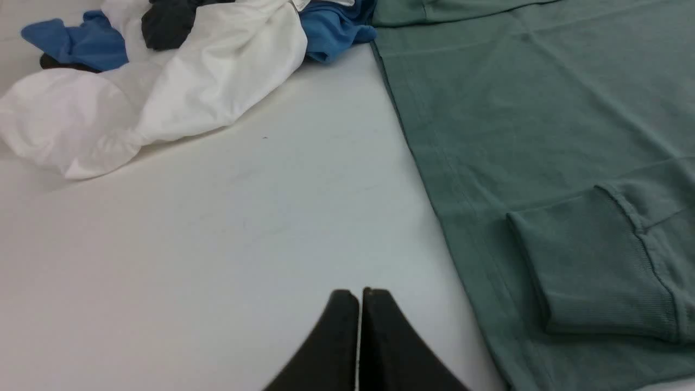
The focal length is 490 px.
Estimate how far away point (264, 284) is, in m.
0.294
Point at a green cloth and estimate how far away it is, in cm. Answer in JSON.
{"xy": [606, 240], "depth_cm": 26.2}
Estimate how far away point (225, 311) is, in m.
0.284
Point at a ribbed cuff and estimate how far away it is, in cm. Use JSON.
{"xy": [604, 295], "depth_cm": 24.0}
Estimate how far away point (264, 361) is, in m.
0.255
